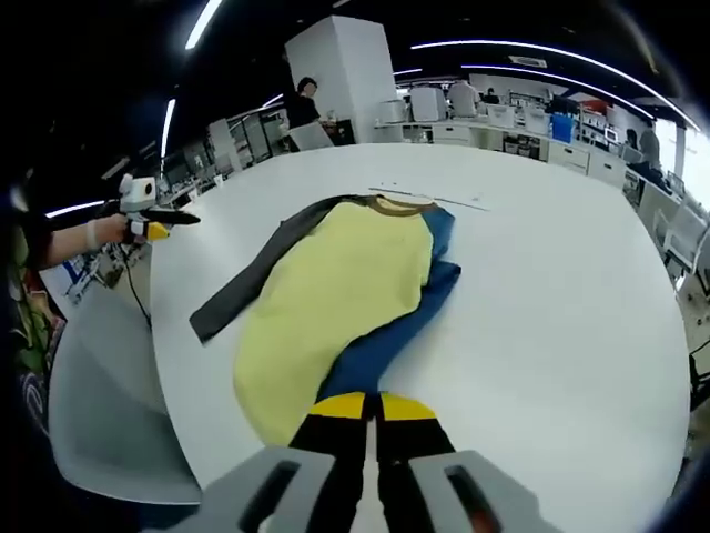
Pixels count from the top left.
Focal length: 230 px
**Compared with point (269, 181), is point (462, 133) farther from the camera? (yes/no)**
yes

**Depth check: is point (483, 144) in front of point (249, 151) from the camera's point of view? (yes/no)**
yes

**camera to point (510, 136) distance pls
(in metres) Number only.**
3.21

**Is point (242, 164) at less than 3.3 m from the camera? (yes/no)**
no

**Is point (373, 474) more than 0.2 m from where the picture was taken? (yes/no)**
no

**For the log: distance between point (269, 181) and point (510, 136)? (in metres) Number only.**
4.61

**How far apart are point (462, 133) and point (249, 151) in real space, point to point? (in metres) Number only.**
5.70

